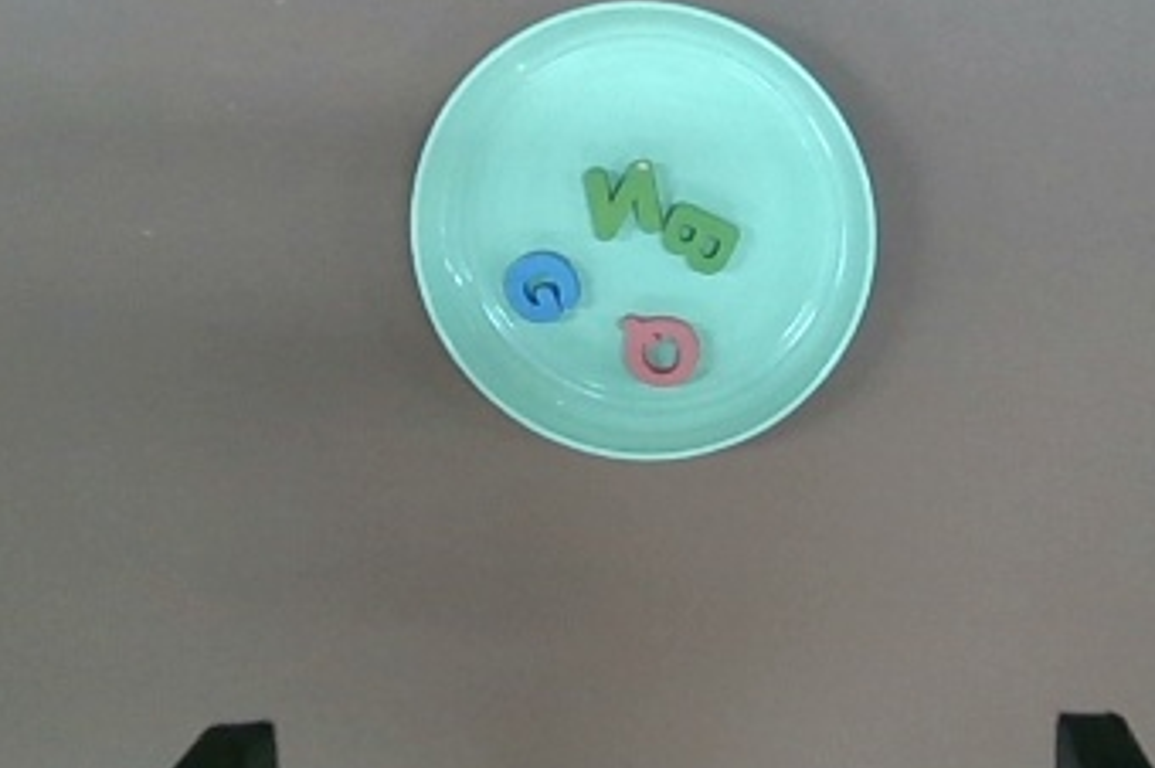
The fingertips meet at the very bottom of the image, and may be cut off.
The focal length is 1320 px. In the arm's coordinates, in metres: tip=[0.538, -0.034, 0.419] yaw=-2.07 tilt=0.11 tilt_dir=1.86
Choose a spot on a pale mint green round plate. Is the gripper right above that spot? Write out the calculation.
Pale mint green round plate: pixel (742, 222)
Spot straight below the gripper: (796, 210)
Gap right in the picture ≈ -0.024 m
Gap up in the picture ≈ -0.005 m
Picture right, in the arm's axes = (cos(yaw), sin(yaw)) = (cos(-2.07), sin(-2.07)) = (-0.479, -0.878)
Picture up, in the arm's axes = (-sin(yaw), cos(yaw)) = (0.878, -0.479)
Move = gap right × picture right + gap up × picture up = -0.024 × (-0.479, -0.878) + (-0.005) × (0.878, -0.479) = (0.007, 0.023) m
New position = tip + move = (0.538, -0.034) + (0.007, 0.023) = (0.545, -0.011) m
Distance to move = √(0.007² + 0.023²) = 0.024 m
Lined up (within 0.02 m)? 0.024 ≥ 0.02, so no
